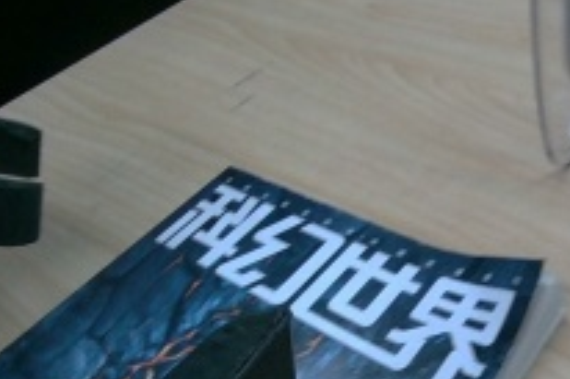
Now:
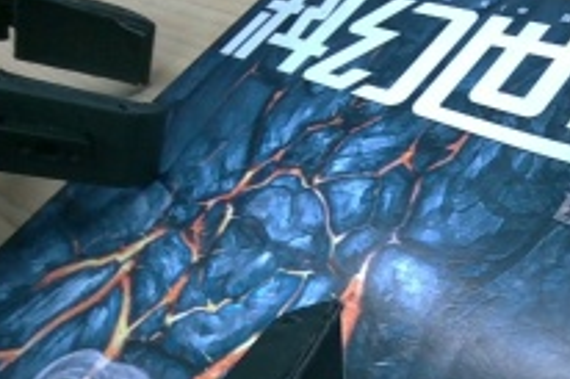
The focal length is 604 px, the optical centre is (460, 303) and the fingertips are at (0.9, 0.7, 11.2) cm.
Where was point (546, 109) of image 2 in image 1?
[375, 322]
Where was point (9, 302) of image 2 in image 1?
out of view
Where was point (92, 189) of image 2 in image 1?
[42, 345]
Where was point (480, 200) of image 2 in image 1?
out of view
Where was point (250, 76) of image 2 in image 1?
[176, 264]
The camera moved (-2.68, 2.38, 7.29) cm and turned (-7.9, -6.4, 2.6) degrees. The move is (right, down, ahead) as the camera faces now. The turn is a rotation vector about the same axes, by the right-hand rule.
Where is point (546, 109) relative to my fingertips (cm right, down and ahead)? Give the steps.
In image 1: (375, 322)
Lens distortion: small
Corrected for the turn = (375, 322) rotated by (7.9, 6.4, -2.6) degrees = (442, 241)
Disparity in y = 241 − 109 = 132 px
Pixels from centre = 241 − 303 = -62 px
Depth = (focal length × move down − pixels from centre × move ahead) / disparity = (604 × 2.38 − (-62) × 7.29) / 132 = (1437.52 − (-451.98)) / 132 = 1889.5 / 132 = 14.3 cm
Right of the camera = (x − centre x) × depth / focal length = (546 − 460) × 14.3 / 604 = 2.0 cm
Down from the camera = (y − centre y) × depth / focal length = (109 − 303) × 14.3 / 604 = -4.6 cm
Offset = (right, down, depth) − fingertips = (2.0, -4.6, 14.3) − (0.9, 0.7, 11.2) = (1.1, -5.3, 3.1) cm
Between the fingers? no
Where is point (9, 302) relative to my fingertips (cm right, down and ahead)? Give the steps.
In image 1: out of view, so can't triangulate
Estimated depth ≈ 16.6 cm
Right of the camera ≈ -12.6 cm
Down from the camera ≈ 0.0 cm
Offset = (right, down, depth) − fingertips = (-12.6, 0.0, 16.6) − (0.9, 0.7, 11.2) = (-13.5, -0.7, 5.4) cm
Between the fingers? no
